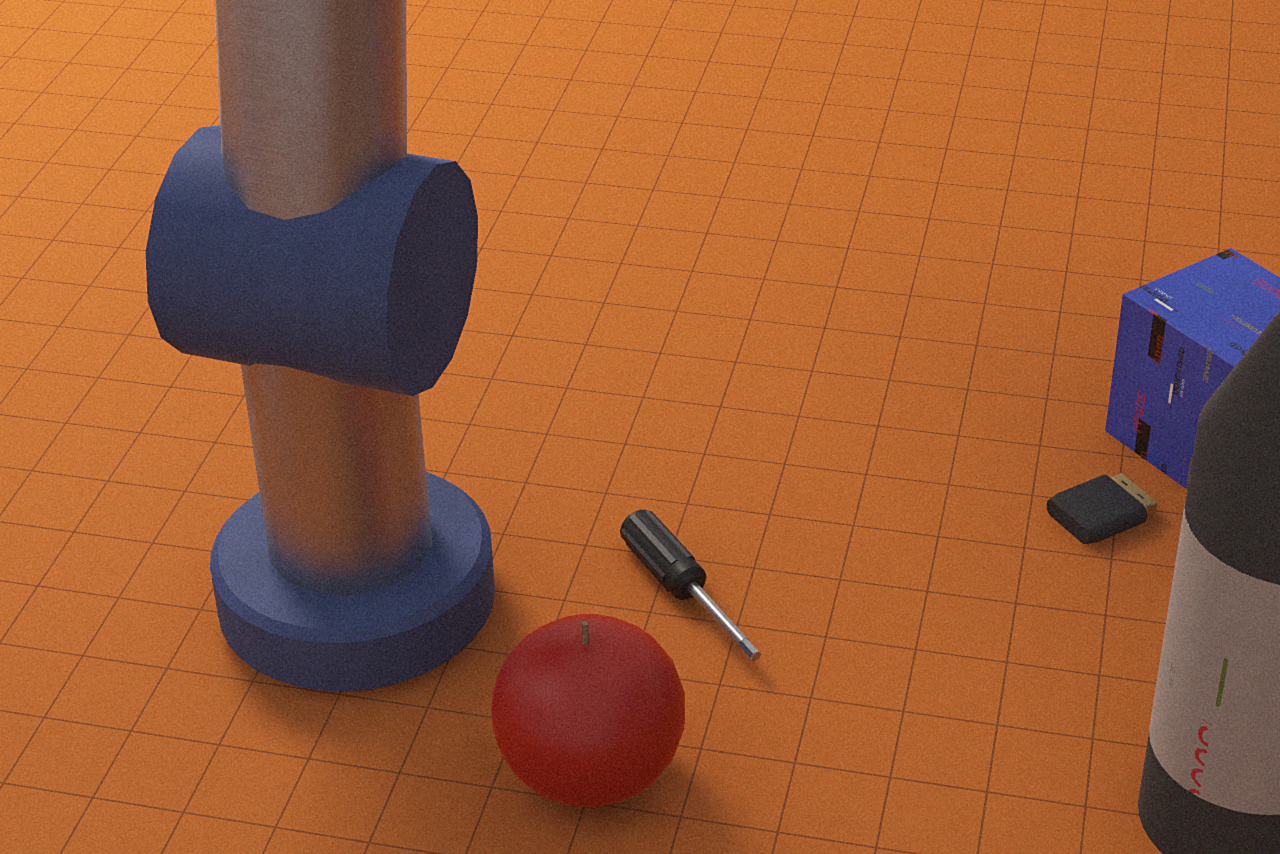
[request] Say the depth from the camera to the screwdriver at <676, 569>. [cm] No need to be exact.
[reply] roughly 101 centimetres
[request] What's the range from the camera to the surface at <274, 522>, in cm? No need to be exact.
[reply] roughly 97 centimetres
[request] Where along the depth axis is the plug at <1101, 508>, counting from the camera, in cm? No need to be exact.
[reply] roughly 105 centimetres
